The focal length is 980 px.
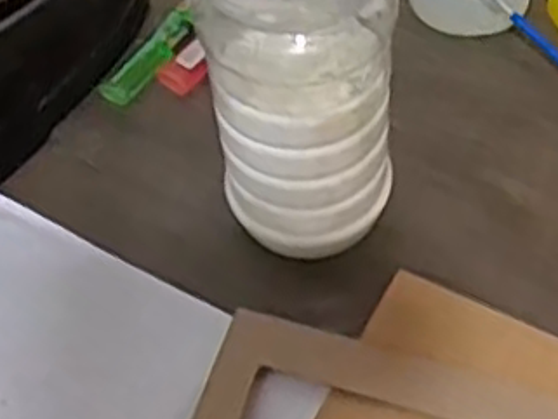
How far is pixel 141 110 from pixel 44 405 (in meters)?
0.177

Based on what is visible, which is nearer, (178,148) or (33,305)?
(33,305)

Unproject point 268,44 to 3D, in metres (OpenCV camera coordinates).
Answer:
(-0.004, -0.063, 0.373)

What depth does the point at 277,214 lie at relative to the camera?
435mm

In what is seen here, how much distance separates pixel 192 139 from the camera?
523 mm

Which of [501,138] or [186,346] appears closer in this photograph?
[186,346]

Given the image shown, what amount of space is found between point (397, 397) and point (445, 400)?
21 mm

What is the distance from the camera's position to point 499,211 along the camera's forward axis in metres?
0.491

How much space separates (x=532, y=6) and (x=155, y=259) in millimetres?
261

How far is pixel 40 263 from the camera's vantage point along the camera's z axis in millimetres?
465

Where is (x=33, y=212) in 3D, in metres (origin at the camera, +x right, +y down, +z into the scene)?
(-0.123, 0.002, 0.494)

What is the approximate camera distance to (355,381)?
43.4 cm

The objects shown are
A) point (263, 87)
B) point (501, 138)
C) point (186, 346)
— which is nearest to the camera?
point (263, 87)

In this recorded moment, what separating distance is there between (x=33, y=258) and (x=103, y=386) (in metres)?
0.074

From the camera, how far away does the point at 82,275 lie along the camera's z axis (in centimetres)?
45.8

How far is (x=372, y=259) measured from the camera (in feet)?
1.554

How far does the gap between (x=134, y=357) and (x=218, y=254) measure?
0.077 m

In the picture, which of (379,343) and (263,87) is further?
(379,343)

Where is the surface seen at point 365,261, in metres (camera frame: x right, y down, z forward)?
(0.042, 0.025, 0.475)

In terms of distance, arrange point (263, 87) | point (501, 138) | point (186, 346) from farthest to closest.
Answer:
point (501, 138)
point (186, 346)
point (263, 87)

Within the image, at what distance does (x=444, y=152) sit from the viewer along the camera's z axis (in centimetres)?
51.0

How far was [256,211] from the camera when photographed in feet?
1.449

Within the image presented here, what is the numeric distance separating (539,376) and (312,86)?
0.535 ft
